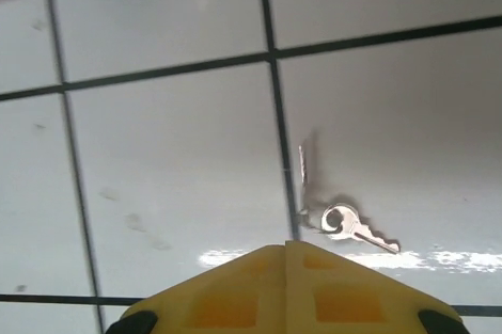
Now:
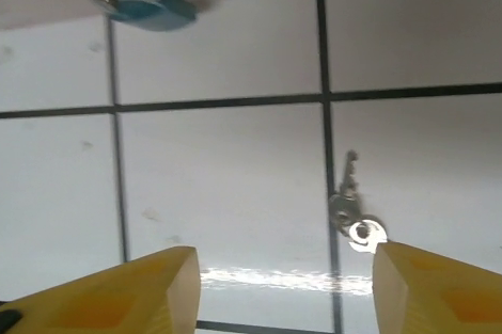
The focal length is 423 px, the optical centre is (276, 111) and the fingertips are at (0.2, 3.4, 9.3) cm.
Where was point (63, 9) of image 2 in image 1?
out of view
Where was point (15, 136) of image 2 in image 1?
out of view
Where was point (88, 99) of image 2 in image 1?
[36, 80]
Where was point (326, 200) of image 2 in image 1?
[283, 178]
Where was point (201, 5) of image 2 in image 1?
out of view
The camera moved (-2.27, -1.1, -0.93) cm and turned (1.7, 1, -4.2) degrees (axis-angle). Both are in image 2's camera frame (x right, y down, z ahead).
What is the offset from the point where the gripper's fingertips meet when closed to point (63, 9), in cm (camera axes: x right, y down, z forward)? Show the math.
Same point in image 1: out of view, so can't triangulate
Depth ≈ 18.2 cm
Right of the camera = (x - centre x) * depth / focal length = (63 - 276) * 18.2 / 423 = -9.2 cm
Down from the camera = (y - centre y) * depth / focal length = (9 - 111) * 18.2 / 423 = -4.4 cm
Offset = (right, down, depth) - fingertips = (-9.2, -4.4, 18.2) - (0.2, 3.4, 9.3) = (-9.4, -7.8, 8.9) cm
Is that point where the fingertips would close? no
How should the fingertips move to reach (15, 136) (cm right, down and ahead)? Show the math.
Same point in image 1: out of view, so can't triangulate
Depth ≈ 21.2 cm
Right of the camera = (x - centre x) * depth / focal length = (15 - 276) * 21.2 / 423 = -13.1 cm
Down from the camera = (y - centre y) * depth / focal length = (136 - 111) * 21.2 / 423 = 1.3 cm
Offset = (right, down, depth) - fingertips = (-13.1, 1.3, 21.2) - (0.2, 3.4, 9.3) = (-13.3, -2.1, 11.9) cm
Is that point where the fingertips would close? no
